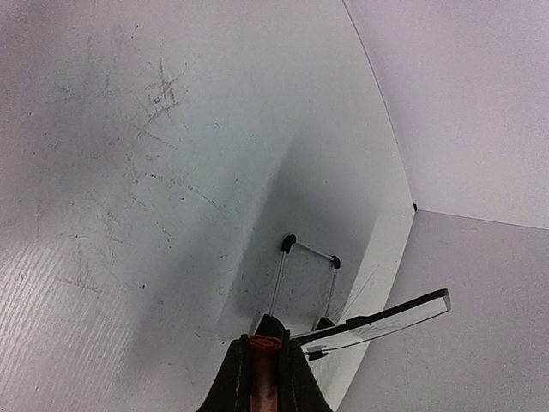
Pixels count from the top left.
Figure out whether the spot at pixel (239, 359) or the spot at pixel (428, 54) is nearer the camera. Pretty sure it's the spot at pixel (239, 359).
What's the distance from my viewpoint to the spot at pixel (161, 306)? It's 233 mm away.
is the camera less than 430 mm away from the spot at pixel (457, 324) nope
In this picture, how far from the camera is the spot at pixel (191, 147)? Roughly 240 mm from the viewpoint.
How far back from the lens is the spot at pixel (314, 16)? Approximately 347 mm.
100 mm: is the spot at pixel (152, 106) farther than that from the camera? yep
Please give distance of the spot at pixel (428, 54) from the spot at pixel (239, 359). It's about 589 mm.
